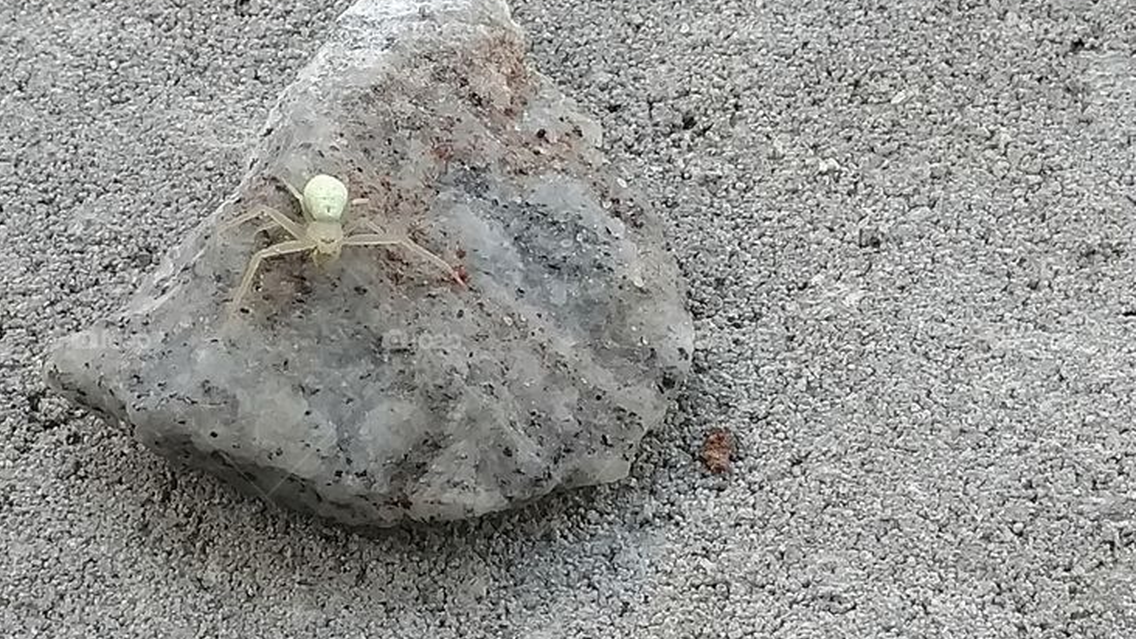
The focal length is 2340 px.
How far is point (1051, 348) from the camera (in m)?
0.20
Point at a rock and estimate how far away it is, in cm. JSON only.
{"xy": [390, 320], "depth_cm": 18.6}
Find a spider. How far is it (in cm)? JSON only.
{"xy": [323, 230], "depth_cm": 18.3}
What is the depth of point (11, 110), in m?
0.21
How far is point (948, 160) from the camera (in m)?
0.21
